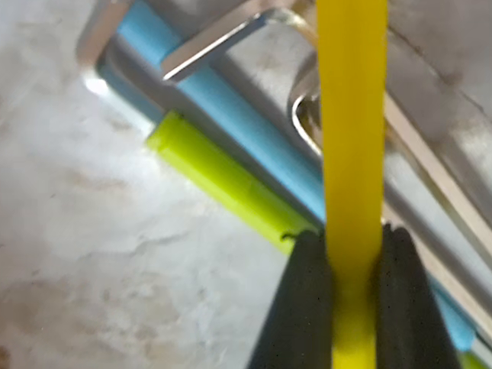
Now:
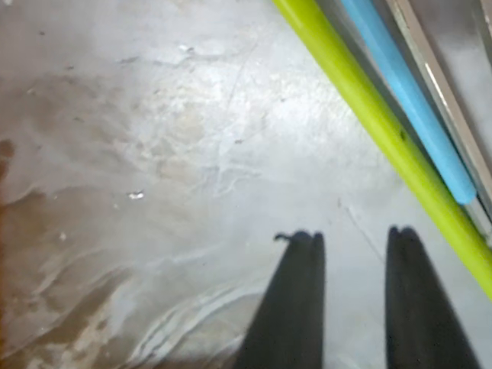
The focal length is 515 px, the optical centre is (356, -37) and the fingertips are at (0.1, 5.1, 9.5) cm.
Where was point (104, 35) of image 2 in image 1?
[57, 237]
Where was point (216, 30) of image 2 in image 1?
[161, 214]
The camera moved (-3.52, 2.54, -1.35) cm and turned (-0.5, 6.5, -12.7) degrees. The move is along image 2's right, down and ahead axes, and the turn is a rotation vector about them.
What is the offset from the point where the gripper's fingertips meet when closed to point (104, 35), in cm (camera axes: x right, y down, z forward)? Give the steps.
In image 1: (57, 237)
Lens distortion: small
Without the rotation = (57, 237) rotated by (0.5, -6.5, 12.7) degrees = (-84, 169)
Shift in x = -84 - 104 = -188 px
Pixels from centre = -84 - 356 = -440 px
Depth = (focal length × move right - pixels from centre × move ahead) / shift = (515 × (-3.52) - (-440) × (-1.35)) / (-188) = (-1812.8 - 594) / (-188) = -2406.8 / (-188) = 12.8 cm
Right of the camera = (x - centre x) × depth / focal length = (104 - 356) × 12.8 / 515 = -6.3 cm
Down from the camera = (y - centre y) × depth / focal length = (35 - (-37)) × 12.8 / 515 = 1.8 cm
Offset = (right, down, depth) - fingertips = (-6.3, 1.8, 12.8) - (0.1, 5.1, 9.5) = (-6.4, -3.3, 3.3) cm
Would closing now pinch that exact spot? no
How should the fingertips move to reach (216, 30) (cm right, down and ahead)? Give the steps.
In image 1: (161, 214)
Lens distortion: small
Without the rotation = (161, 214) rotated by (0.5, -6.5, 12.7) degrees = (38, 165)
Shift in x = 38 - 216 = -178 px
Pixels from centre = 38 - 356 = -318 px
Depth = (focal length × move right - pixels from centre × move ahead) / shift = (515 × (-3.52) - (-318) × (-1.35)) / (-178) = (-1812.8 - 429.3) / (-178) = -2242.1 / (-178) = 12.6 cm
Right of the camera = (x - centre x) × depth / focal length = (216 - 356) × 12.6 / 515 = -3.4 cm
Down from the camera = (y - centre y) × depth / focal length = (30 - (-37)) × 12.6 / 515 = 1.6 cm
Offset = (right, down, depth) - fingertips = (-3.4, 1.6, 12.6) - (0.1, 5.1, 9.5) = (-3.5, -3.5, 3.1) cm
Would closing now pinch that exact spot? no
